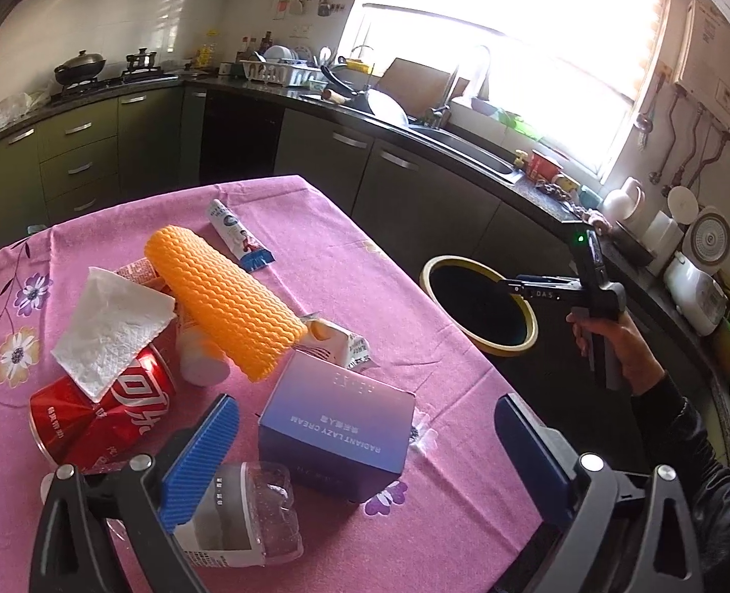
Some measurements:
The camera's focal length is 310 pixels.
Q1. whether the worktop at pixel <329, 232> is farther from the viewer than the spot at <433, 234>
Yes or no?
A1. no

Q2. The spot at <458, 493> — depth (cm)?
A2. 20.5 cm

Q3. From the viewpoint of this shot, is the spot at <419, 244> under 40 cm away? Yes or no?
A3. no

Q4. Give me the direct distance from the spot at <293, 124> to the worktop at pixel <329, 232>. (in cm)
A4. 78.2 cm

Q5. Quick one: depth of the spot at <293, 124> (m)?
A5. 0.970 m

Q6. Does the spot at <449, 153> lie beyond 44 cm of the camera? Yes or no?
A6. yes

